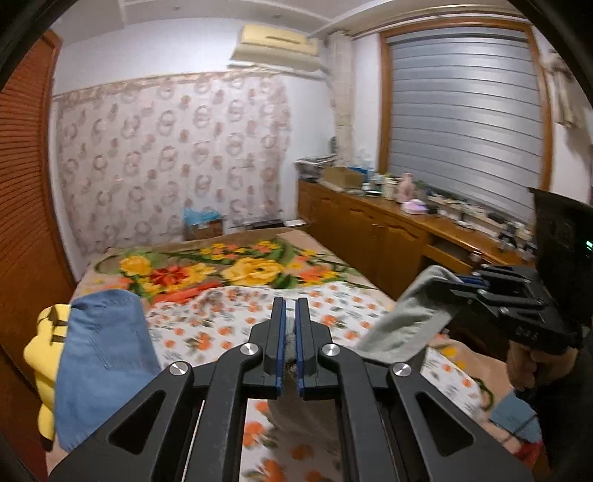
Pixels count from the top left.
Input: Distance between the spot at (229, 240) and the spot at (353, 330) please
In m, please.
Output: 1.158
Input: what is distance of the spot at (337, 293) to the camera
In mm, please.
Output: 536
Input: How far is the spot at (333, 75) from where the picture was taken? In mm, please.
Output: 1788
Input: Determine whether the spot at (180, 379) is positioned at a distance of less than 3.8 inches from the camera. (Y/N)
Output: Y
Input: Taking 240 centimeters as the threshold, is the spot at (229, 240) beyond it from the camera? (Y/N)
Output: N
